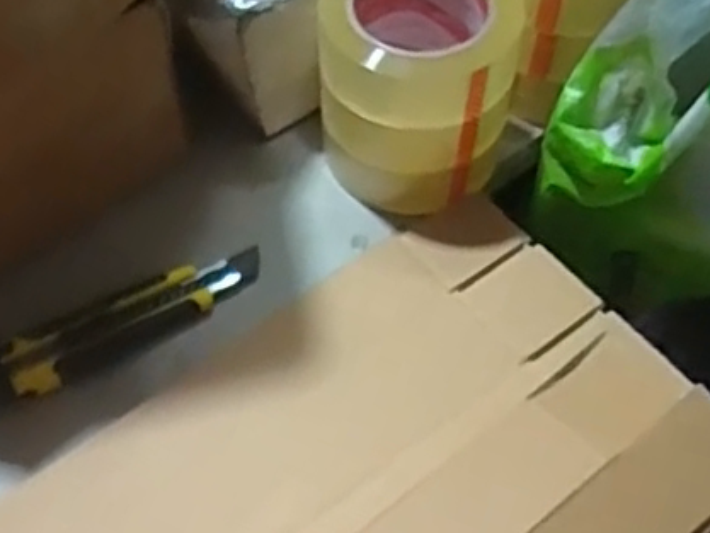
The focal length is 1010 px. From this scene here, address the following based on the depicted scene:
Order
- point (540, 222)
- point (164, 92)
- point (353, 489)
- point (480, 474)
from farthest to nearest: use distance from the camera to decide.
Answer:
point (540, 222) → point (164, 92) → point (353, 489) → point (480, 474)

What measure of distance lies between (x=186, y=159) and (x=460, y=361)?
0.219 m

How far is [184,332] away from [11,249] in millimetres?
107

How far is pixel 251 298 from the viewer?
0.598 meters

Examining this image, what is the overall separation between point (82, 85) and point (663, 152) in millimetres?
314

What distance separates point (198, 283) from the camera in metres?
0.591

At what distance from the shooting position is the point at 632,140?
0.598 metres

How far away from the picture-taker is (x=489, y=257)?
60.8cm

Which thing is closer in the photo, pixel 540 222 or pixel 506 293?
pixel 506 293

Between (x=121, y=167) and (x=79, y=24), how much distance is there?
0.364 ft

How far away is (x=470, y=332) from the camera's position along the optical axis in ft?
1.889

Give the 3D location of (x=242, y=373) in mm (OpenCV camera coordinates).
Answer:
(-63, 60, 559)

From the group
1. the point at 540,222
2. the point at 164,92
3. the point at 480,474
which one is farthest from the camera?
the point at 540,222

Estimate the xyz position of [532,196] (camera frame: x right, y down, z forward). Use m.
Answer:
(0.118, -0.047, 0.675)

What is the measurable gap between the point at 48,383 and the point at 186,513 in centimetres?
11.0

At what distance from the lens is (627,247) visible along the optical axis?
69.9cm

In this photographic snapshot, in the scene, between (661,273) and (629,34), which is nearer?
(629,34)

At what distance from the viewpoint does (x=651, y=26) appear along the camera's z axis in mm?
543

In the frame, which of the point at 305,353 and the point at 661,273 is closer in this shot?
the point at 305,353

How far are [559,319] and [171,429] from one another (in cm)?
23.0

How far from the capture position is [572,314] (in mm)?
587

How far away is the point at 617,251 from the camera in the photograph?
70.0 centimetres

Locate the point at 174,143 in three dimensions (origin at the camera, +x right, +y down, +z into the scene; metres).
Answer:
(-0.111, -0.075, 0.619)
